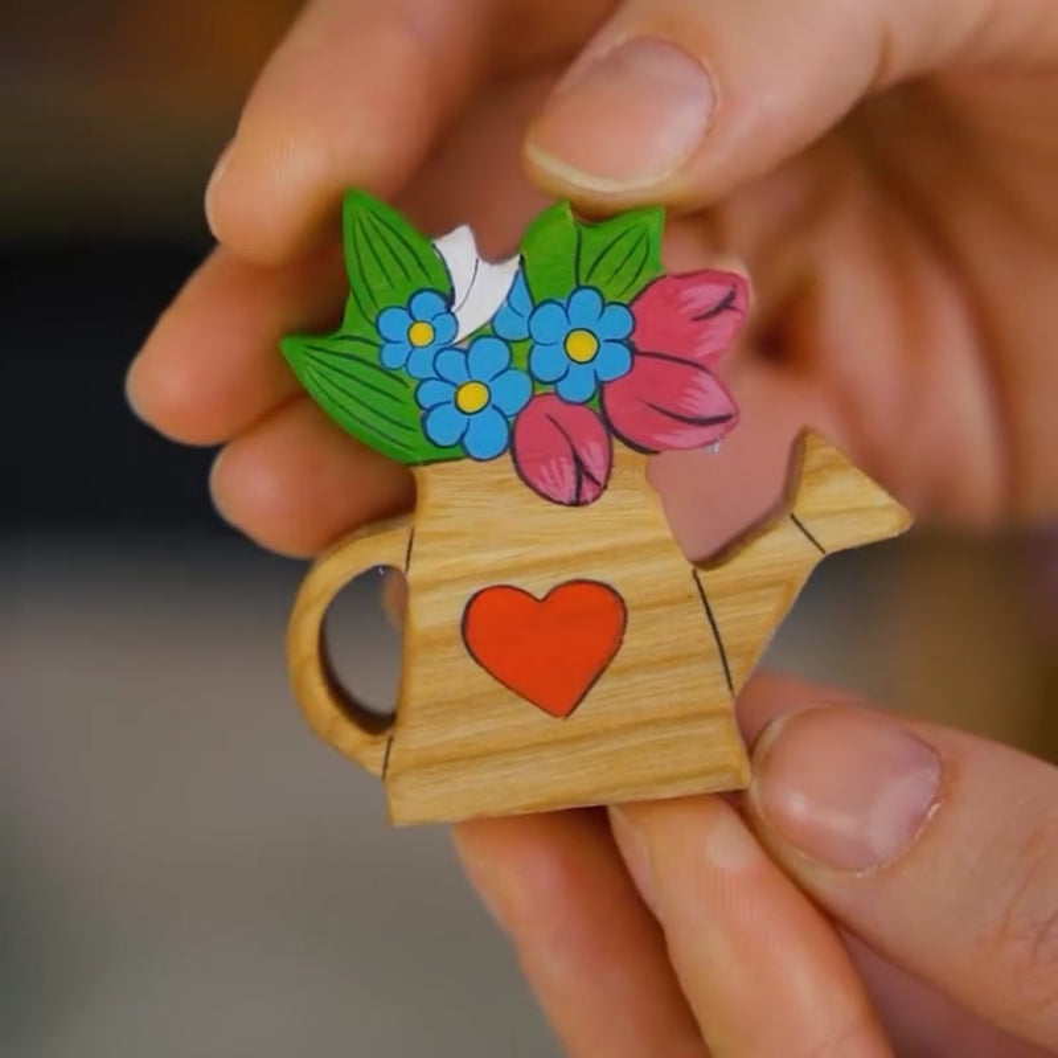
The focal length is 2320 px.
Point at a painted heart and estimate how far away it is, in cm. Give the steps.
Pixel: (545, 639)
Edges: (463, 639), (620, 640)
Apparent size = √((620 − 463)² + (640 − 639)²) = 157 px
True size ≈ 1.6 cm
Depth = focal length × true size ÷ apparent size = 2320 × 1.6 ÷ 157 = 23.6 cm
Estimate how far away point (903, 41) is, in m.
0.237
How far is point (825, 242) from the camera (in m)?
0.300
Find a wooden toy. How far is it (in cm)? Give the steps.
Pixel: (548, 520)
Edges: (532, 224), (585, 800)
Apparent size = √((585 − 532)² + (800 − 224)²) = 578 px
True size ≈ 5.7 cm
Depth = focal length × true size ÷ apparent size = 2320 × 5.7 ÷ 578 = 22.9 cm
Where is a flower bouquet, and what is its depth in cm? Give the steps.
Pixel: (524, 345)
Edges: (290, 337), (718, 353)
Apparent size = √((718 − 290)² + (353 − 337)²) = 428 px
True size ≈ 4.2 cm
Depth = focal length × true size ÷ apparent size = 2320 × 4.2 ÷ 428 = 22.8 cm
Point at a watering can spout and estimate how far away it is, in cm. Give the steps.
Pixel: (791, 549)
Edges: (720, 642), (857, 470)
Apparent size = √((857 − 720)² + (642 − 470)²) = 220 px
True size ≈ 2.2 cm
Depth = focal length × true size ÷ apparent size = 2320 × 2.2 ÷ 220 = 23.2 cm
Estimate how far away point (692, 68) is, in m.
0.222
